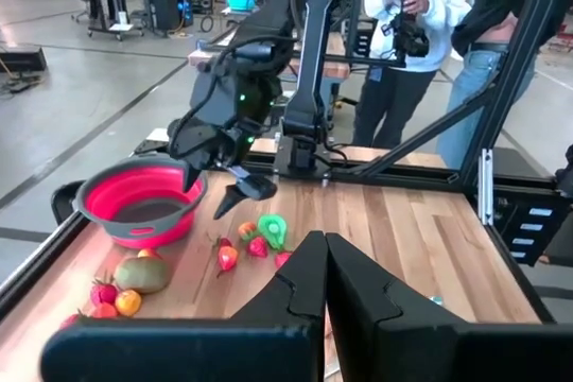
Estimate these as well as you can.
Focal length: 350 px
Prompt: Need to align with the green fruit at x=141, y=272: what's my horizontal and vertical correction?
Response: Left: 213 mm and down: 202 mm

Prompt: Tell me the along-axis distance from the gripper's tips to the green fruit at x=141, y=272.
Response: 301 mm

